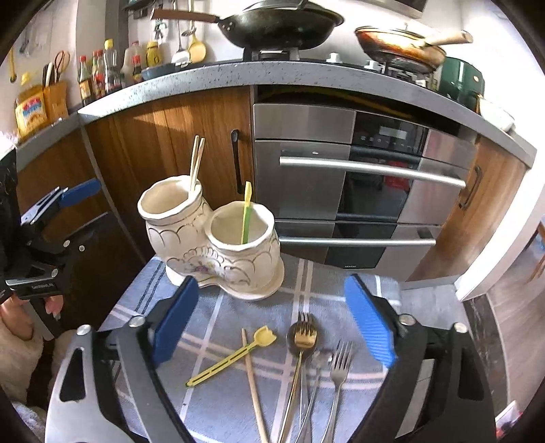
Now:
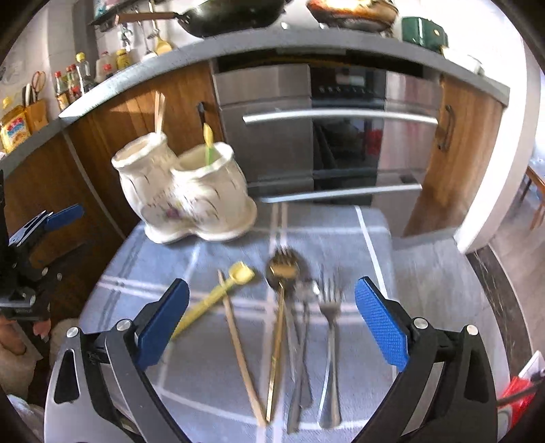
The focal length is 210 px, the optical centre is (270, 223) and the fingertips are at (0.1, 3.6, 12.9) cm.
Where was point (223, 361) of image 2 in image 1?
[241, 410]
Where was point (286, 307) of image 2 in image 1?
[302, 371]
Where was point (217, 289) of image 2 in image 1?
[241, 349]
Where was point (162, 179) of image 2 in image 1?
[194, 237]
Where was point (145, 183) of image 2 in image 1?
[176, 239]
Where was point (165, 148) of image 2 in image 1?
[200, 202]
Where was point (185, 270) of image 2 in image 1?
[207, 321]
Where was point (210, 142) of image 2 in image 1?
[248, 200]
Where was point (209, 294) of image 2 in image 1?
[232, 352]
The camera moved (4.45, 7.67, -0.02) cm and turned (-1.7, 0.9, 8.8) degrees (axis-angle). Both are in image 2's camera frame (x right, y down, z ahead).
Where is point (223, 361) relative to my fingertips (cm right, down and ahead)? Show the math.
In image 1: (241, 410)
Lens distortion: too large to triangulate
Depth ≈ 17.6 cm
Right of the camera ≈ -4.8 cm
Down from the camera ≈ 14.1 cm
Offset = (right, down, depth) − fingertips = (-4.8, 14.1, 17.6) − (0.1, 3.6, 12.9) = (-4.9, 10.5, 4.7) cm
Between the fingers? no
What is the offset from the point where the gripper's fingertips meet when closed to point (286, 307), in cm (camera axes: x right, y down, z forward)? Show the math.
In image 1: (302, 371)
Lens distortion: too large to triangulate
Depth ≈ 21.4 cm
Right of the camera ≈ 1.7 cm
Down from the camera ≈ 9.1 cm
Offset = (right, down, depth) − fingertips = (1.7, 9.1, 21.4) − (0.1, 3.6, 12.9) = (1.6, 5.5, 8.5) cm
Between the fingers? no
